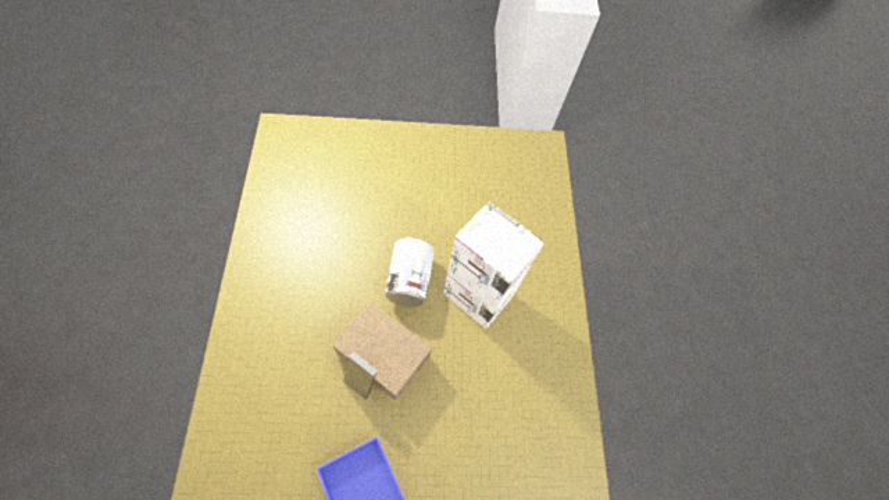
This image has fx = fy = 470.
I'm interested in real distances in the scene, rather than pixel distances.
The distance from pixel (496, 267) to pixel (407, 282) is 21 centimetres.
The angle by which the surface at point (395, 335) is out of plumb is 90°.
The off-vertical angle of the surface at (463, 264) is 0°.
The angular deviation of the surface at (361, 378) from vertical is 18°.
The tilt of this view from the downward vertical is 26°.
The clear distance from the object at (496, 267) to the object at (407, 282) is 3 centimetres.
